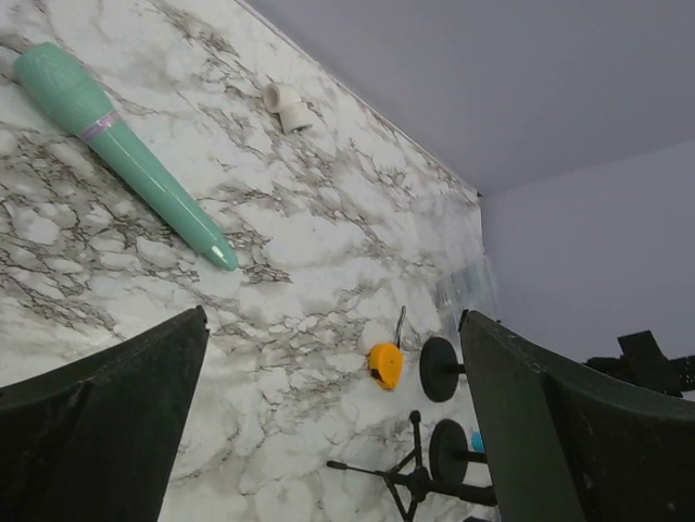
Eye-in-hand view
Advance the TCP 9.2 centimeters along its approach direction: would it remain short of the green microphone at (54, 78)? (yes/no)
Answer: yes
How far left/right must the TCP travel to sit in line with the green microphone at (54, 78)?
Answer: 215 millimeters to the left
